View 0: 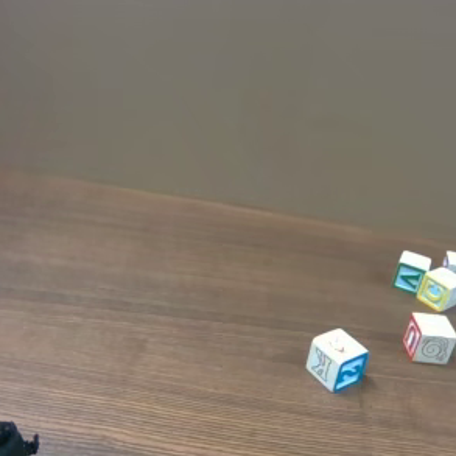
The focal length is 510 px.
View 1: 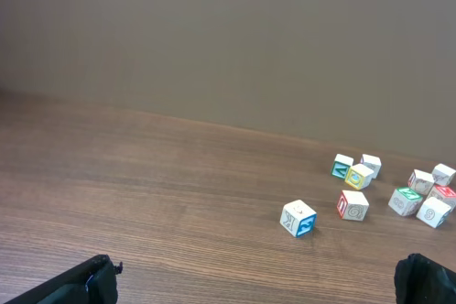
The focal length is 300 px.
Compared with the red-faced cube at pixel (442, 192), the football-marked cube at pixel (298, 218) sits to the left in the photo.
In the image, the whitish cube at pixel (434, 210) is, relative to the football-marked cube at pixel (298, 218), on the right.
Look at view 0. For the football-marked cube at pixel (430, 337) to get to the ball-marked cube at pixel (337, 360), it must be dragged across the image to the left.
